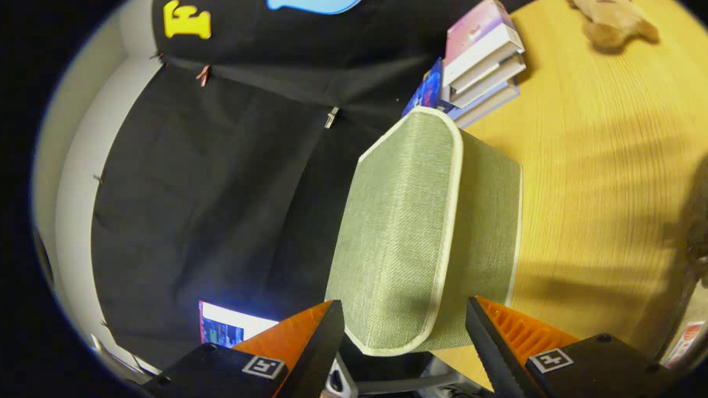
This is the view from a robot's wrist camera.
From the viewpoint of this photo, the green fabric storage box seen at (422, 222) is 20 centimetres away.
The camera's distance to the wooden table seen at (600, 160) comes out to 17 centimetres.
The camera's distance to point (262, 68) comes out to 95 centimetres.
Point (560, 324) and the wooden table seen at (600, 160) are 21 centimetres apart.
Seen from the camera, point (543, 264) lies at a depth of 22 centimetres.
